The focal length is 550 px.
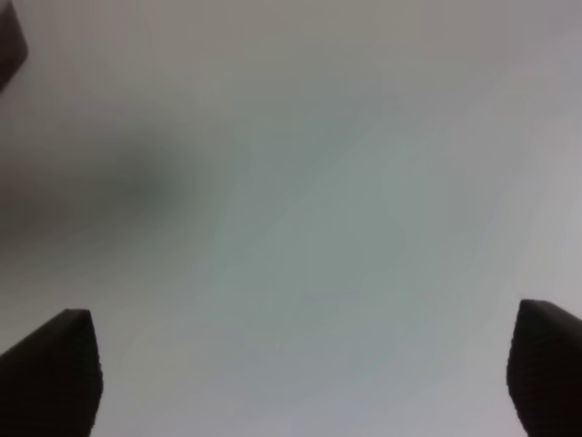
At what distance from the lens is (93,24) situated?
0.244 m

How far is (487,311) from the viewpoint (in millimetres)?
271

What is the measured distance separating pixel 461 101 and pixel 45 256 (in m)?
0.217

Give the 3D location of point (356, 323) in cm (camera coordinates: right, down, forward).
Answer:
(2.9, 4.7, 24.9)

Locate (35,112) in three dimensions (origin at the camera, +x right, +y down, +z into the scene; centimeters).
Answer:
(-10.4, -4.3, 22.7)

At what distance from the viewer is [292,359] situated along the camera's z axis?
0.774ft

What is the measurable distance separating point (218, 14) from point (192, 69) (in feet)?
0.108

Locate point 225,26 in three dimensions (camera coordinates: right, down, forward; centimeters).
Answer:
(-3.2, -9.1, 26.4)

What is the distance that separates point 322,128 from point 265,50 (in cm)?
4.6

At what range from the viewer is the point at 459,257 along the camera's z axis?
0.274 m

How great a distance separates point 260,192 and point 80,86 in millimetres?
88

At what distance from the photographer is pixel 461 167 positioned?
0.943ft

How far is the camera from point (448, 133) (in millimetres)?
290

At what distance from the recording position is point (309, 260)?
9.80 inches

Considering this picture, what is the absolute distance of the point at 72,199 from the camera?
22.4cm

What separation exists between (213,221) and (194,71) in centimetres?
7.1

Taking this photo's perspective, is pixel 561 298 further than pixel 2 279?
Yes

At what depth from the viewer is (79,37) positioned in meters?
0.241

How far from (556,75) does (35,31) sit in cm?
27.6
